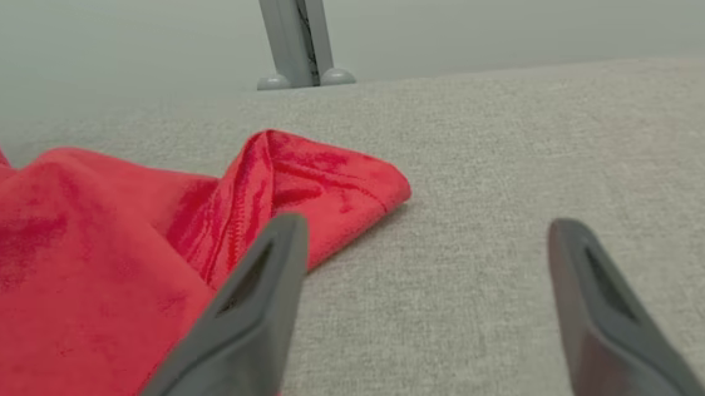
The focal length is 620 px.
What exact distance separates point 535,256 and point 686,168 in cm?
9.1

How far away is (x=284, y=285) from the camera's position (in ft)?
0.30

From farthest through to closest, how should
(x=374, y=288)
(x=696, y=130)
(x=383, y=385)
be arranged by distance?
(x=696, y=130)
(x=374, y=288)
(x=383, y=385)

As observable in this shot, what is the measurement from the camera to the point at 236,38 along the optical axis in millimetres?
658

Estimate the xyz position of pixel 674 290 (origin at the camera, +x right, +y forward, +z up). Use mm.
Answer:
(110, 197, -32)

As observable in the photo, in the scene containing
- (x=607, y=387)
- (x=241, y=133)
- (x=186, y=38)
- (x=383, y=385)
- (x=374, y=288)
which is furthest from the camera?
(x=186, y=38)

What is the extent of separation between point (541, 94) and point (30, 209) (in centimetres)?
25.0

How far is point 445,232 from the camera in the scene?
23.7 cm

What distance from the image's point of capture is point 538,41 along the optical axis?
2.064 feet

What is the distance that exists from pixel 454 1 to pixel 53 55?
0.42m

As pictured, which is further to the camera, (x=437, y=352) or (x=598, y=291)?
(x=437, y=352)

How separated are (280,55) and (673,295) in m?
0.54

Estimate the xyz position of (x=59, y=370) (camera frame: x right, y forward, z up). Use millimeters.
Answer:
(-85, 190, -51)

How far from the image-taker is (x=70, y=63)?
68.8 cm

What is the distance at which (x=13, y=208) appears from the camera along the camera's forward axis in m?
0.20

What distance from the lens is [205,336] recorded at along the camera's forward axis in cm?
8.2

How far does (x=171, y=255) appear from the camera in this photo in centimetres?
20.0

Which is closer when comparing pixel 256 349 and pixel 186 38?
pixel 256 349

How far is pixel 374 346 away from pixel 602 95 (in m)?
0.21

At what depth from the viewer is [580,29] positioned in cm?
61.8

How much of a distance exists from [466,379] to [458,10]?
50.7cm

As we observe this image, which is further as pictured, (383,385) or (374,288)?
(374,288)

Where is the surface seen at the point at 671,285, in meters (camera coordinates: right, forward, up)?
(0.110, 0.199, -0.030)
